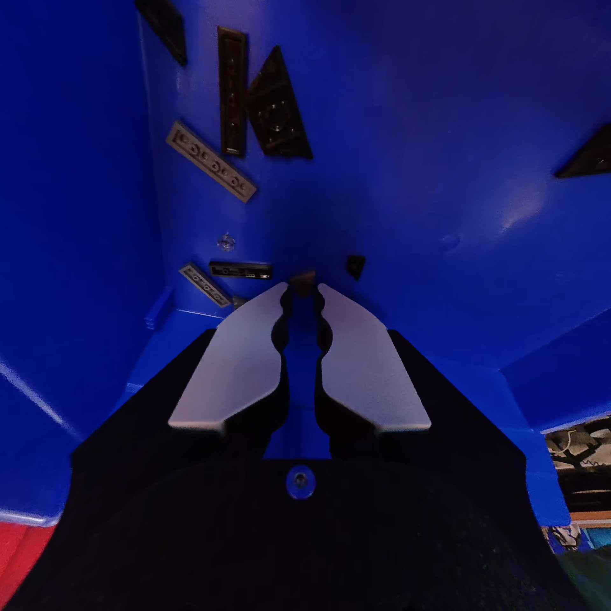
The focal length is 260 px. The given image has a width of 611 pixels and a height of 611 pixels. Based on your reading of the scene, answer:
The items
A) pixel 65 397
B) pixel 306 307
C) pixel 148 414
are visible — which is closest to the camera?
pixel 148 414

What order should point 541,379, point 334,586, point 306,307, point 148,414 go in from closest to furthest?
point 334,586
point 148,414
point 306,307
point 541,379

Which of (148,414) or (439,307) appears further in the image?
(439,307)

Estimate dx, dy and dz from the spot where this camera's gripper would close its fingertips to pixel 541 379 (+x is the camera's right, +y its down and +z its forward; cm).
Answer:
(17.5, 6.4, 4.5)

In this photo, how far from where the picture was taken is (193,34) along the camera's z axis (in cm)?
7.3

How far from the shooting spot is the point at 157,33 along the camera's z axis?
71 millimetres

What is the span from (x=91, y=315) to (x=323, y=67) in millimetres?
109

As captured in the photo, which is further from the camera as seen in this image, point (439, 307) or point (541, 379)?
point (541, 379)

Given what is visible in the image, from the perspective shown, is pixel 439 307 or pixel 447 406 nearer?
pixel 447 406

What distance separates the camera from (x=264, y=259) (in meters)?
0.131

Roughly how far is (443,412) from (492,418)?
0.165 meters

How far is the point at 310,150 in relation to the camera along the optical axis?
0.302 feet

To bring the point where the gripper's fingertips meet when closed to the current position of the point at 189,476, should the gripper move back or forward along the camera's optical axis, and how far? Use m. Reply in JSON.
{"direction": "back", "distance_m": 0.094}

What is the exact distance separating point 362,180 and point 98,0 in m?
0.085

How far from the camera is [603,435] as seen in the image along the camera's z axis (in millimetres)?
2541

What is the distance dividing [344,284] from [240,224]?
6.4cm

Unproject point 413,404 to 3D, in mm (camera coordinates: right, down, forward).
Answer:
(29, 26, 68)

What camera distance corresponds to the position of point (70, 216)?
0.221 feet

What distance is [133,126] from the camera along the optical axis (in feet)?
0.268

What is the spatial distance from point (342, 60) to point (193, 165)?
0.062 meters

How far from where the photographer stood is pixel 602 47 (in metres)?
0.075

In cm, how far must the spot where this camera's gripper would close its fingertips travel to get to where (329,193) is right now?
5.3

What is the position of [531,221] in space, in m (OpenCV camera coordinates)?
(0.102, -0.038, 0.116)

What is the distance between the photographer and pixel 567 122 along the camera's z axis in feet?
0.291

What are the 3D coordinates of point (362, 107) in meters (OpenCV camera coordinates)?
(0.019, -0.066, 0.086)

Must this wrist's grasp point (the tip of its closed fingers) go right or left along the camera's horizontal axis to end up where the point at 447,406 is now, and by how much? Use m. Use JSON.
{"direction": "right", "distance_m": 0.039}

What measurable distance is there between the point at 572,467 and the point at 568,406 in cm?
398.6
